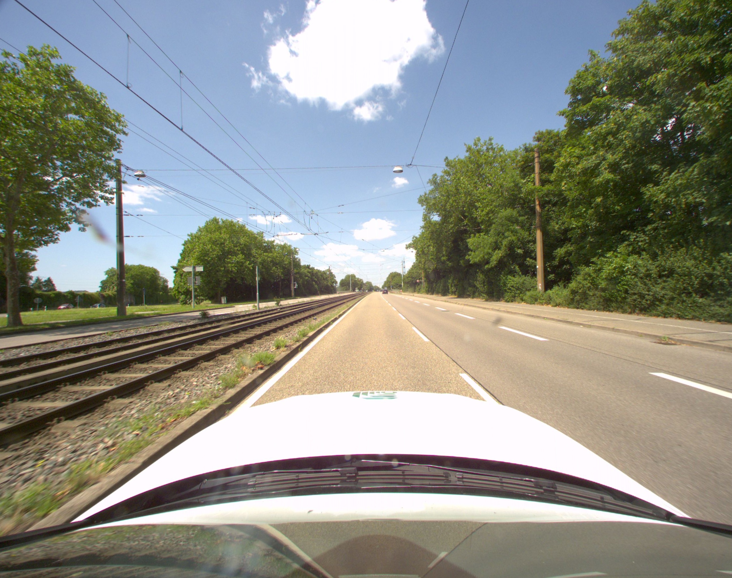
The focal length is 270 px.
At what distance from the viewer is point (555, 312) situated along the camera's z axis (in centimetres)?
1457

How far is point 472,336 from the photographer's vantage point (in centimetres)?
863

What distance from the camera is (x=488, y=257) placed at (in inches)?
984

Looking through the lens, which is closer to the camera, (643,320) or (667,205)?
(643,320)

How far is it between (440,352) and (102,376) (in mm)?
6970

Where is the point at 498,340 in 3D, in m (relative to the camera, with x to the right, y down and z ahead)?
(3.75, 1.53, 8.05)

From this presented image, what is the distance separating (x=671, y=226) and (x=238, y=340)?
1716 centimetres

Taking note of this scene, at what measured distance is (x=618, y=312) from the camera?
13068mm

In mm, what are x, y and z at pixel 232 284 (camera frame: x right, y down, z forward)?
(-27112, -647, 53590)

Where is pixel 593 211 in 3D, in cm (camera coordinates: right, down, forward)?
(1157, -389, 1428)

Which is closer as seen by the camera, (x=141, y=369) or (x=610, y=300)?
(x=141, y=369)

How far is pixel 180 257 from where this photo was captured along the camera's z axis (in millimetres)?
57559

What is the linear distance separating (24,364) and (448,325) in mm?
12413

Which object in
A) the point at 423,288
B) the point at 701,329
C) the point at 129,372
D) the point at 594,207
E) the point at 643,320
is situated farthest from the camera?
the point at 423,288

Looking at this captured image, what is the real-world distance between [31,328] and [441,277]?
49401 millimetres

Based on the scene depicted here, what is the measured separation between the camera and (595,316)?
12.1 m

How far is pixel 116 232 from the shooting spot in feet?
66.0

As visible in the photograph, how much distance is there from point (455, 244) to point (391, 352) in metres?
33.1

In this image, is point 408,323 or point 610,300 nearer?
point 408,323

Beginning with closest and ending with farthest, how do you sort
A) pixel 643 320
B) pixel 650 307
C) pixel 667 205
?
pixel 643 320
pixel 667 205
pixel 650 307

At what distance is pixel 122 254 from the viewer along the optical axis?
2045cm

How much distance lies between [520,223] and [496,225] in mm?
1902

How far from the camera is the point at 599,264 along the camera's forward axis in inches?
575
